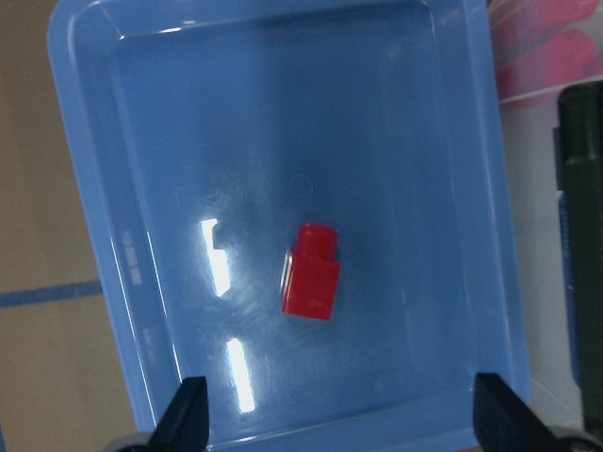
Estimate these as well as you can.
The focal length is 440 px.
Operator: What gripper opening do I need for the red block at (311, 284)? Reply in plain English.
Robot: Best guess: 1.2 in.
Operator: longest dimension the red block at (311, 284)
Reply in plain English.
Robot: Roughly 2.4 in at its longest.
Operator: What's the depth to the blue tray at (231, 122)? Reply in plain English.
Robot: 11.3 in, roughly.
